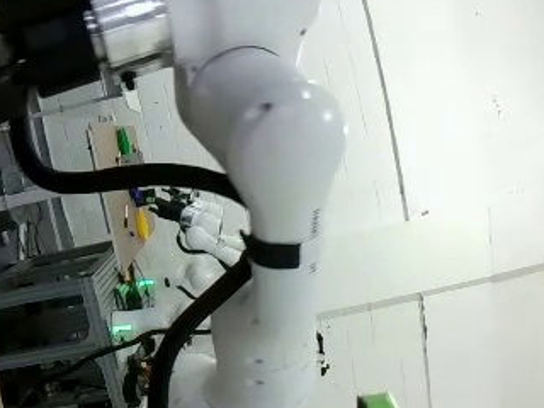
Estimate the distance from the camera to the spot at pixel (417, 133). -> 3.82 m.
How far back from the lens is the spot at pixel (526, 198)? -> 3.85 m.
how far apart the spot at pixel (522, 381) and the spot at pixel (478, 51) -> 2.20 m.
